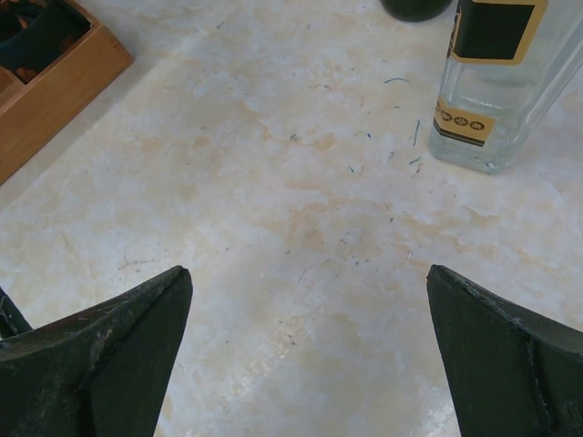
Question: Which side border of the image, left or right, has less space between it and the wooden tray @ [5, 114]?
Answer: Left.

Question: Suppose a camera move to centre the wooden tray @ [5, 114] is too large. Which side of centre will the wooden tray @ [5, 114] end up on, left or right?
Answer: Right.

